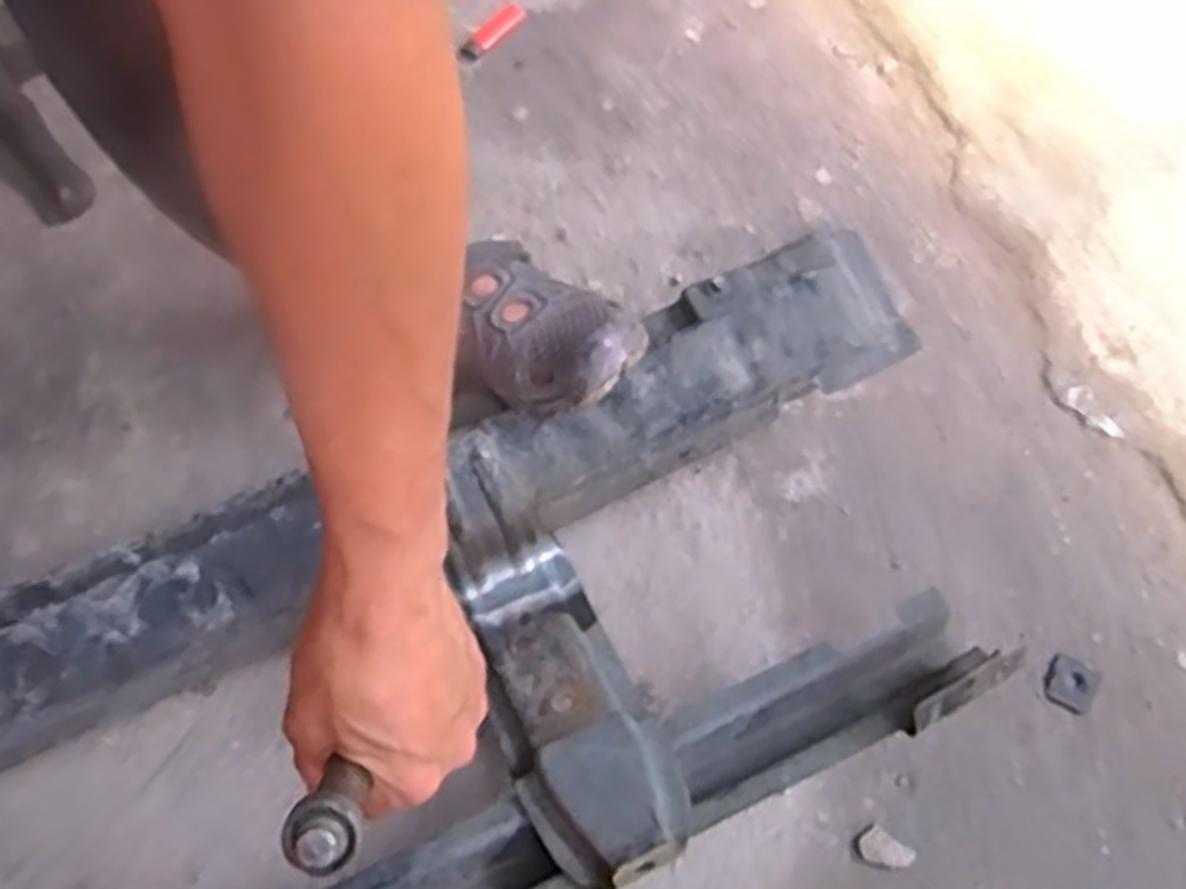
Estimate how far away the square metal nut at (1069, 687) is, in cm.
68.2
